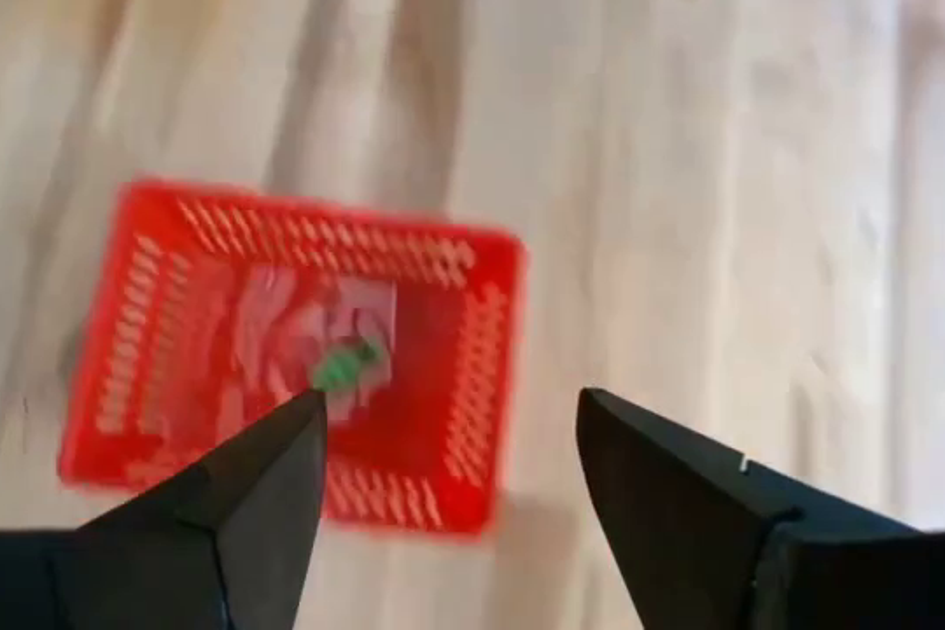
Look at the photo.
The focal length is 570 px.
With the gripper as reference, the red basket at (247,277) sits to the left.
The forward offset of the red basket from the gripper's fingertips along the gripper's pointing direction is 150 millimeters.
